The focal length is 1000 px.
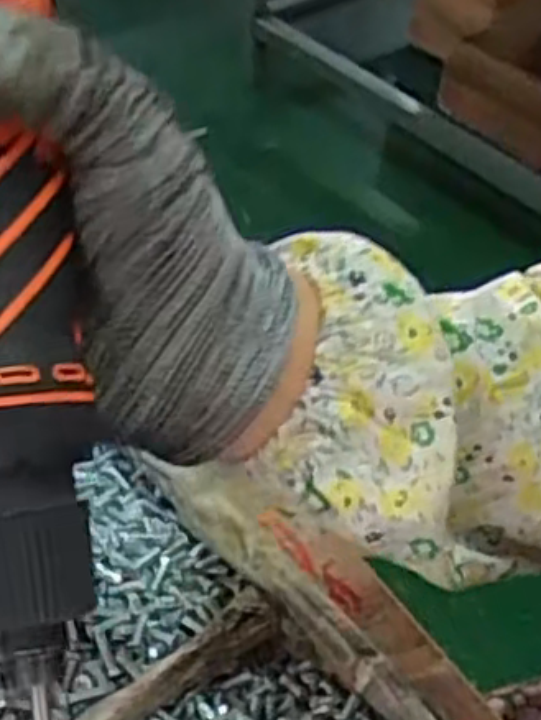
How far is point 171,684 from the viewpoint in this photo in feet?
1.160

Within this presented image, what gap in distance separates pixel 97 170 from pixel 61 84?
0.066 ft

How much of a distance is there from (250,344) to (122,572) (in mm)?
181

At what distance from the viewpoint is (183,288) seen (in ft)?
0.776

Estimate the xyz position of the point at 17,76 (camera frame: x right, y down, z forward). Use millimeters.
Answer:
(-52, -57, 206)

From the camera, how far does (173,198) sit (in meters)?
0.229

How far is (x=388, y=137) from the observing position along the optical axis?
6.866ft

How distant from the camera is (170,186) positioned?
0.227m

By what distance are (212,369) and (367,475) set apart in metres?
0.058

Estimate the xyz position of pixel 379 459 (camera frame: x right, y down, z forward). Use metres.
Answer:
(0.029, 0.027, 0.276)

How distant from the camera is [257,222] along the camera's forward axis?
75.82 inches

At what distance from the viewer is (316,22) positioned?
2174 millimetres

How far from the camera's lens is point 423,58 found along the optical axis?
2.196m

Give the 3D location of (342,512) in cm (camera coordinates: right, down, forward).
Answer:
(1.9, 4.2, 27.5)

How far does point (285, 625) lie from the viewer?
0.382m

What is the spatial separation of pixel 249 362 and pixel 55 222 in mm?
61

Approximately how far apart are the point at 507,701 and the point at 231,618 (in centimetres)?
21.2
